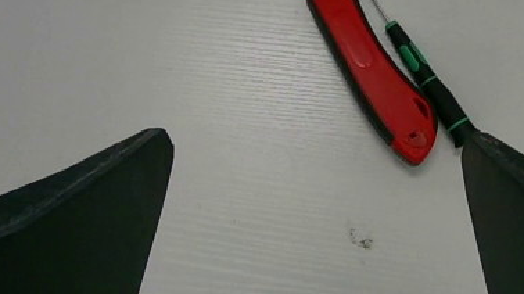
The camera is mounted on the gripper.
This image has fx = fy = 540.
Where, left or right, would the red-handled cutter near (369, 65) be in a left-right mirrored copy of the picture?

left

Which half of the photo, left or right, would you crop off to keep the black-green screwdriver near (422, 72)?

left

